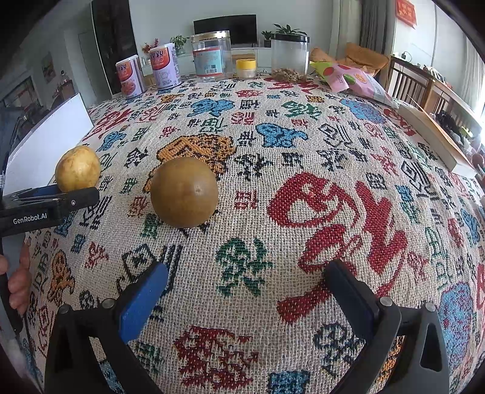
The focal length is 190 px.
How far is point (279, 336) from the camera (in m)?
0.086
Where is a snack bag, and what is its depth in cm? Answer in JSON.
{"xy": [353, 80], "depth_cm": 26.6}
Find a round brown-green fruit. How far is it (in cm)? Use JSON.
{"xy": [184, 191], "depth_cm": 10.7}
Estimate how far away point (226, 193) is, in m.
0.149
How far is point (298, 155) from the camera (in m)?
0.166
